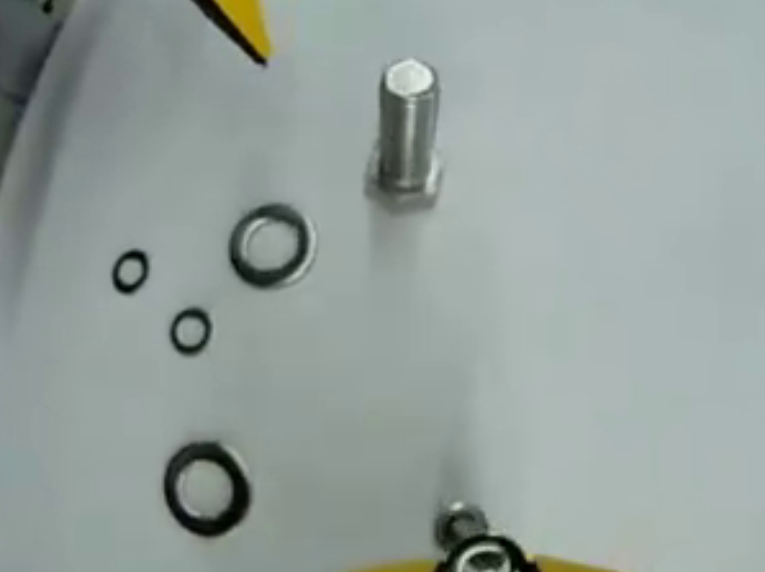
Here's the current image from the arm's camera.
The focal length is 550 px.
If the wrist camera were rolled a full turn about its viewing axis before the shot, which side of the large bolt at (401, 178) would the small washer at (270, 216) appear on, right or left?
Answer: left
From the camera's view, which of left or right makes the statement 'the small washer at (270, 216) lies to the ___ of the large bolt at (401, 178)' untrue?
Answer: right
